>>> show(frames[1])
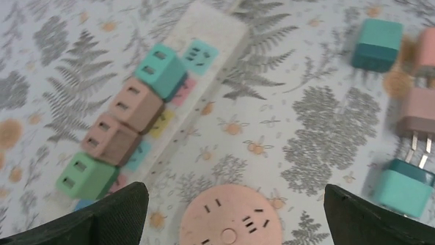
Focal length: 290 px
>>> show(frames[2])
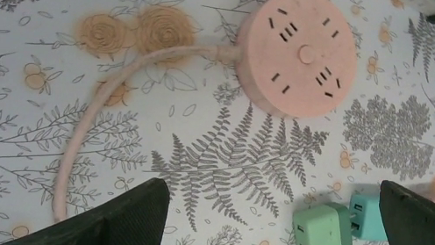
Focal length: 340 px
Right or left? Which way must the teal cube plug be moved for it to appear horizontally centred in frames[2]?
left
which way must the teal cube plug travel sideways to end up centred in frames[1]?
left
